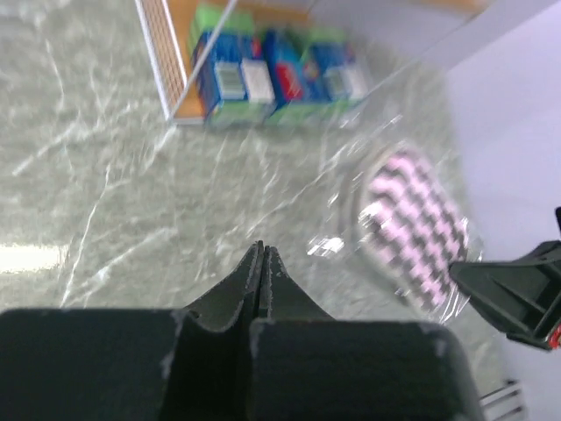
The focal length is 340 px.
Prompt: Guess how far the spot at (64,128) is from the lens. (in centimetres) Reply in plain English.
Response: I'd estimate 36.8 cm.

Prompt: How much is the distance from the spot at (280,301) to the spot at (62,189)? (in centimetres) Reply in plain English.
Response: 35.4 cm

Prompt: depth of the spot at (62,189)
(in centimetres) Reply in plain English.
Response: Close to 35.5 cm.

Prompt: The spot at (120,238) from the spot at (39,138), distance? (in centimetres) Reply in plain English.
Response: Best guess: 13.2 cm.

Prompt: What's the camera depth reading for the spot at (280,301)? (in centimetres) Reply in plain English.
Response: I'd estimate 8.6 cm.

